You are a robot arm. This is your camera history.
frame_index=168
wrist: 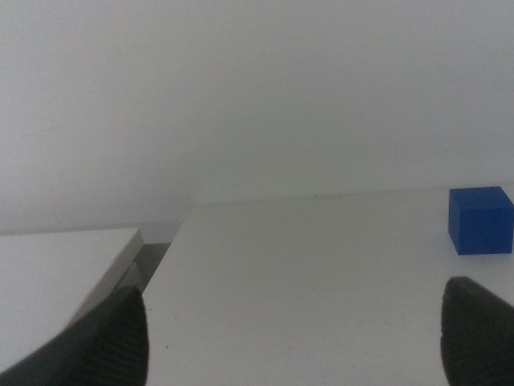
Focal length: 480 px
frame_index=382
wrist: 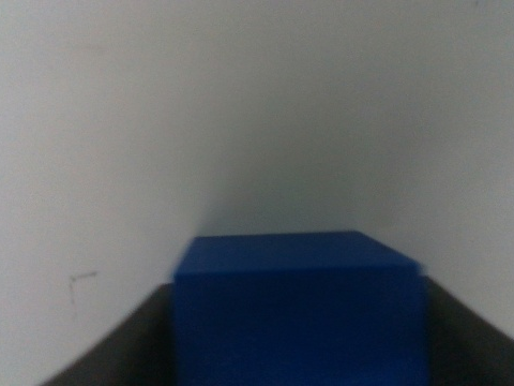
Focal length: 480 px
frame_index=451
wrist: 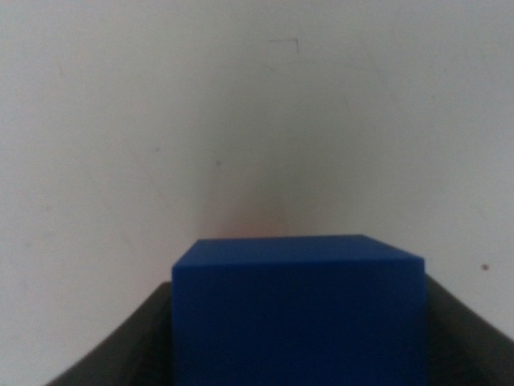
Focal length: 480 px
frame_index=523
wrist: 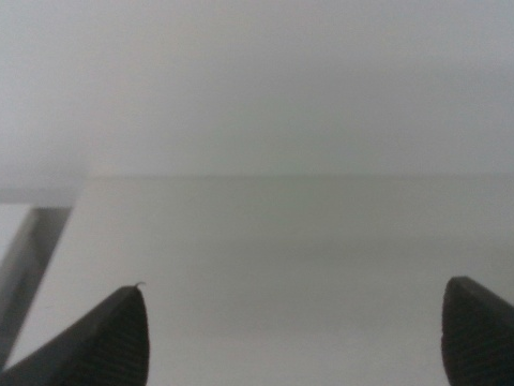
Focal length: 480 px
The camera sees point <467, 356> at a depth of 4.0 inches.
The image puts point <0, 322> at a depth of 22.1 inches.
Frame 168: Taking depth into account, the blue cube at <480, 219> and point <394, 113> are 7.3 inches apart.
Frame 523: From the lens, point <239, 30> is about 23.0 inches away.
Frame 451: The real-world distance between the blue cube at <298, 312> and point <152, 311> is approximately 1.2 inches.
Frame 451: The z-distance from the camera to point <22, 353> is 9.1 inches.
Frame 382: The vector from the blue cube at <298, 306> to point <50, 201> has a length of 3.4 inches.
